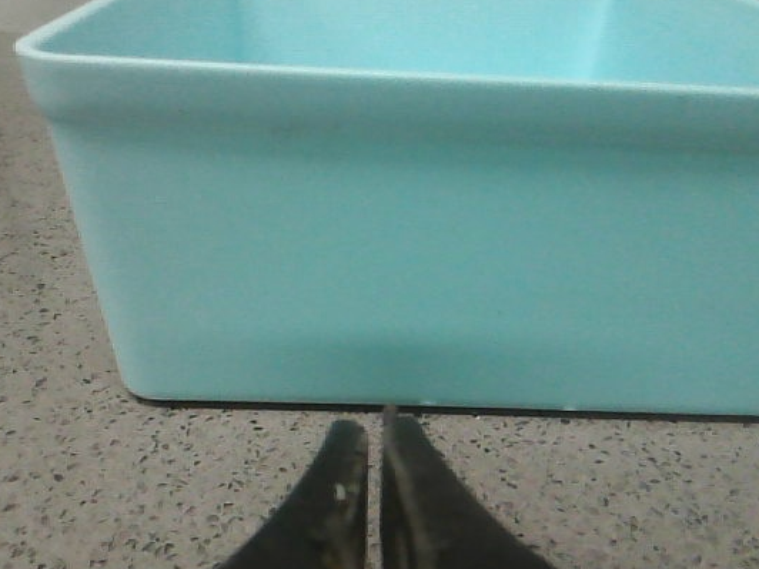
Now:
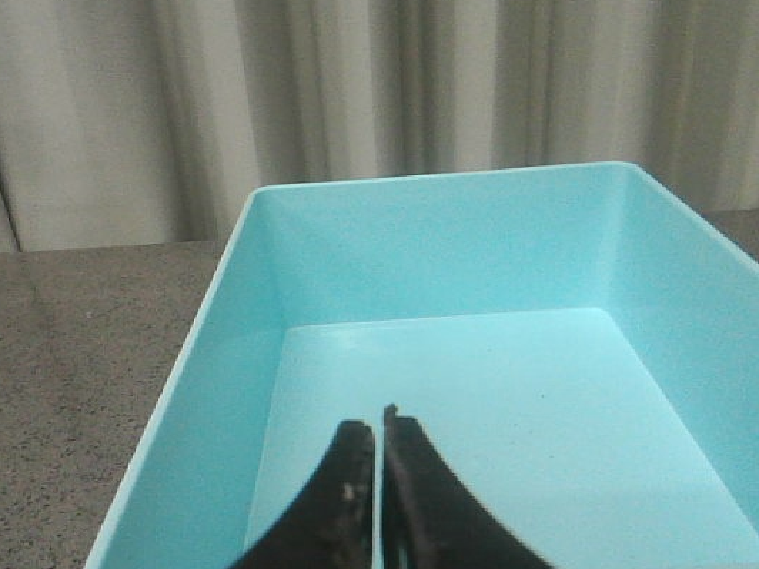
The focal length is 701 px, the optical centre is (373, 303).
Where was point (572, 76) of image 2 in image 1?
out of view
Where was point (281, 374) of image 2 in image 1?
hidden
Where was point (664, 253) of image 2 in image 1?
[651, 23]
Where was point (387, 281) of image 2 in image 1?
[361, 57]
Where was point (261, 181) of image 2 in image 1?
out of view
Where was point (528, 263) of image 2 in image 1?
[509, 53]
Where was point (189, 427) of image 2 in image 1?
[146, 46]
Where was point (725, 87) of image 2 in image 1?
out of view
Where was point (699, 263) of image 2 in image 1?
[690, 13]
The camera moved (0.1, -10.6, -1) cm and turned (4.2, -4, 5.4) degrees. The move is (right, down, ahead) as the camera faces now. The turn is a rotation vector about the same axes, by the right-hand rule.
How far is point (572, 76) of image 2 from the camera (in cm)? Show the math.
In image 1: out of view, so can't triangulate
Depth by eye ≈ 61.5 cm
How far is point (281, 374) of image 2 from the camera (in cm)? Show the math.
In image 1: hidden, so can't triangulate
Depth by eye ≈ 42.3 cm
